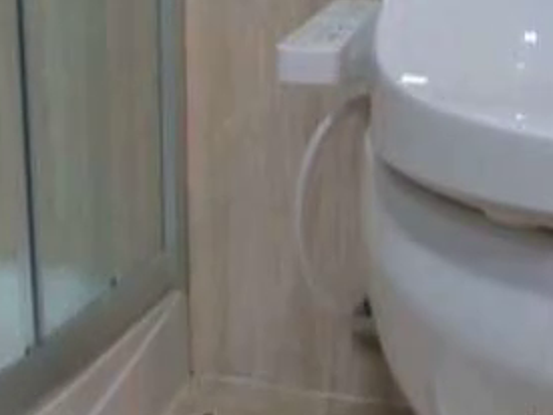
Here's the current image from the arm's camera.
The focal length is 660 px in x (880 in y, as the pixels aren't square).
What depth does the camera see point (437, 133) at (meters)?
It's roughly 0.414 meters from the lens.

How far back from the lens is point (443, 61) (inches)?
Depth: 19.0 inches.

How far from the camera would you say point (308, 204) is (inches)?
I'd estimate 44.2 inches.

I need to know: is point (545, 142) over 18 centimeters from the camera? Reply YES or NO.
YES

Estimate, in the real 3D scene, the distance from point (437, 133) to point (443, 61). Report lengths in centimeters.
Estimated: 8.7 centimeters.

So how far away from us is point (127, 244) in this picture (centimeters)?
It's roughly 106.6 centimeters from the lens.

